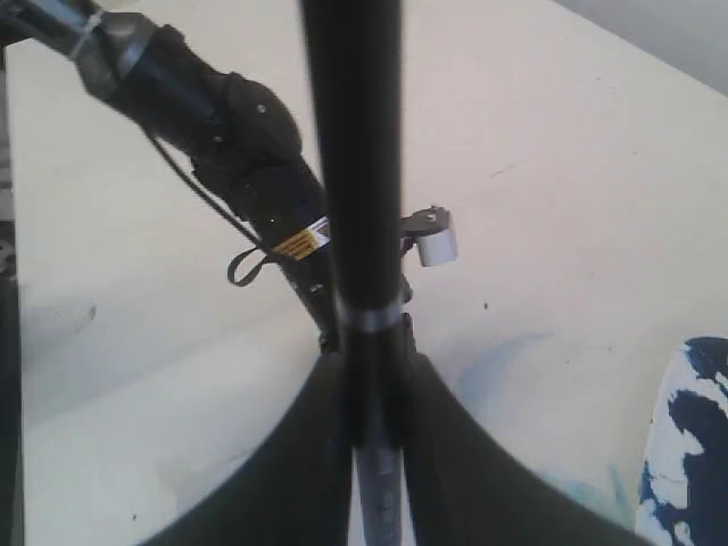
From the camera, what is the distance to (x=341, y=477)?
0.096 meters

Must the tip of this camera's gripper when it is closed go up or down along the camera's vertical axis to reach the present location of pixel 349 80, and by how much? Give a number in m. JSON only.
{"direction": "up", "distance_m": 0.052}

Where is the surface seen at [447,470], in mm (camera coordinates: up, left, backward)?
(-29, -11, -75)

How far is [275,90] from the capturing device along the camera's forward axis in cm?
74.6

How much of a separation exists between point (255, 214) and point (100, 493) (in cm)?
23.9

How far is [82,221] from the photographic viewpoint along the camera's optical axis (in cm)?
62.4

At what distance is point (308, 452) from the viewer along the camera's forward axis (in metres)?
0.081

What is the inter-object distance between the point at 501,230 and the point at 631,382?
177 millimetres

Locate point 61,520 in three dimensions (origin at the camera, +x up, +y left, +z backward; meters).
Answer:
(-0.194, 0.215, -0.403)

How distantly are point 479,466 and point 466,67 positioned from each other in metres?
0.708

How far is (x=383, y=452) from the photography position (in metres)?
0.107

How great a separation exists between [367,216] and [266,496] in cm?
3.7

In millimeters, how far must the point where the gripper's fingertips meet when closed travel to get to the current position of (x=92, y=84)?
280

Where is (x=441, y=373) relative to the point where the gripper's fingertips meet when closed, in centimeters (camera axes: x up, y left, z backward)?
(-6.4, -6.0, -32.0)

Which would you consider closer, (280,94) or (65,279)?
(65,279)

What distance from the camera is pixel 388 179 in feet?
0.226

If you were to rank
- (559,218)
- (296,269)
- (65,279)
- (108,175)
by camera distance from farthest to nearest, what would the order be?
(108,175)
(65,279)
(559,218)
(296,269)

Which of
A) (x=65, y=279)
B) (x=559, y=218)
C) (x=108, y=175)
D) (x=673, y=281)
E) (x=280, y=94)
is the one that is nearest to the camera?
(x=673, y=281)

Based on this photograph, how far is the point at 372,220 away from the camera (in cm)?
7.2

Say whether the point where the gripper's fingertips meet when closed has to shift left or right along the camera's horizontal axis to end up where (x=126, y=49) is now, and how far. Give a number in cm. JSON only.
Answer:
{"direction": "left", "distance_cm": 13.0}

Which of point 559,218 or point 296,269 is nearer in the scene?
point 296,269

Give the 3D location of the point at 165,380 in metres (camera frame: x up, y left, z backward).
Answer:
(-0.110, 0.165, -0.471)

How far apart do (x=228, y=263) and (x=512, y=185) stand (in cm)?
29.5

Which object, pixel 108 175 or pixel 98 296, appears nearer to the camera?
pixel 98 296

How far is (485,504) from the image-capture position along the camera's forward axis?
0.217 ft

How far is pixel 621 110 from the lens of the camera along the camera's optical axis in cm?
62.3

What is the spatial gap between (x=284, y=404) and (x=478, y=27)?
59.3cm
